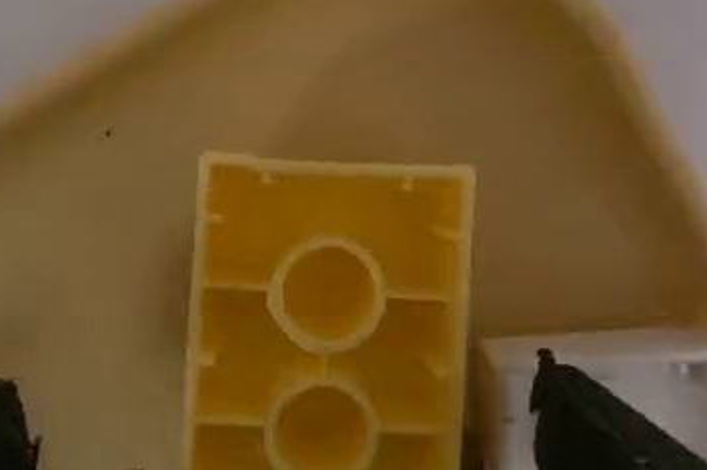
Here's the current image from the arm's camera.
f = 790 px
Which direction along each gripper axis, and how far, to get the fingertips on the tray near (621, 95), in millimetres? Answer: right: 49, up: 28, forward: 33
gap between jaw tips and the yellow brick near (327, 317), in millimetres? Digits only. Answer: 14
